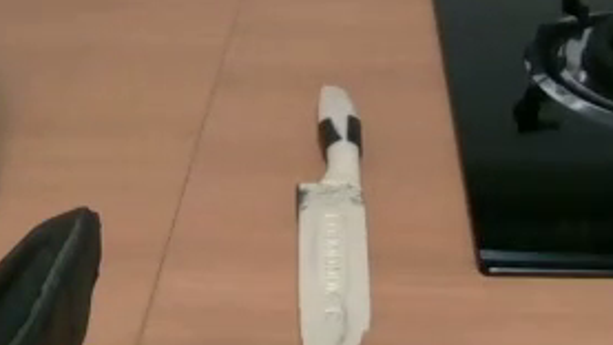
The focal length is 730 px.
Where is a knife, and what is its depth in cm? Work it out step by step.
Pixel: (328, 200)
Edges: (300, 236), (367, 233)
Size in the image = √((367 − 300)² + (236 − 233)²) = 67 px
Physical size ≈ 4.1 cm
Depth = focal length × physical size ÷ size in the image = 730 × 4.1 ÷ 67 = 44.7 cm
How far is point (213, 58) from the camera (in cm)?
63.4
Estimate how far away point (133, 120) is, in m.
0.561
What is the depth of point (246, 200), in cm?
49.1
